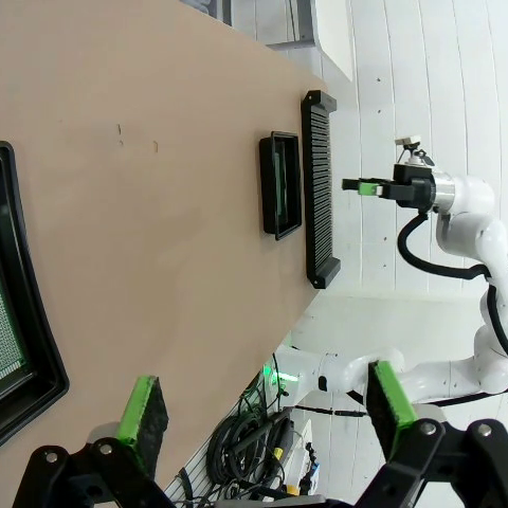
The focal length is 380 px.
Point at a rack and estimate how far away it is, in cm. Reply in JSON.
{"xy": [316, 192], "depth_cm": 90.5}
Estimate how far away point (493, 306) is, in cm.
69.0
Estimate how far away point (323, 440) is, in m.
2.465
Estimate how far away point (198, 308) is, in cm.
48.3
